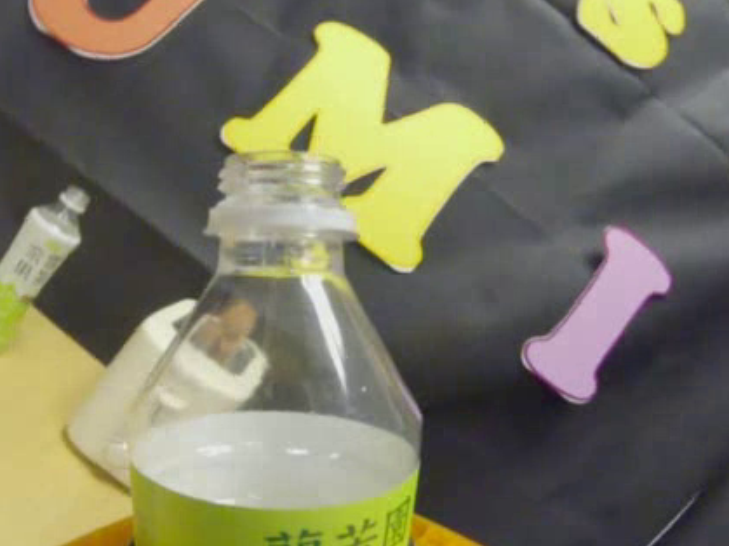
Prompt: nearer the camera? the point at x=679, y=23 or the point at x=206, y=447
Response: The point at x=206, y=447.

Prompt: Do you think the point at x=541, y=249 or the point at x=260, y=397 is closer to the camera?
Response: The point at x=260, y=397.

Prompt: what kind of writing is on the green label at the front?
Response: it has dark east asian characters printed on it.

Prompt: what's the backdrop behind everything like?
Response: it's a black, slightly wrinkled sheet with colourful cut-out letters on it.

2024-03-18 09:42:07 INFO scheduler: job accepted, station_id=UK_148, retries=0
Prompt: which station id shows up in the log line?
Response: the station id is UK_148.

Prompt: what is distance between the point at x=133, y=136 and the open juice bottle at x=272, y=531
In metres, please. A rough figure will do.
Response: 0.78 m.

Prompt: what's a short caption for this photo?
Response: clear bottle with no cap, up close

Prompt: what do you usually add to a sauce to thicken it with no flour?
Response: cornstarch mixed with cold water

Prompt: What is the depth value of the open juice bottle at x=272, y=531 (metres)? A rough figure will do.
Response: 0.08 m.

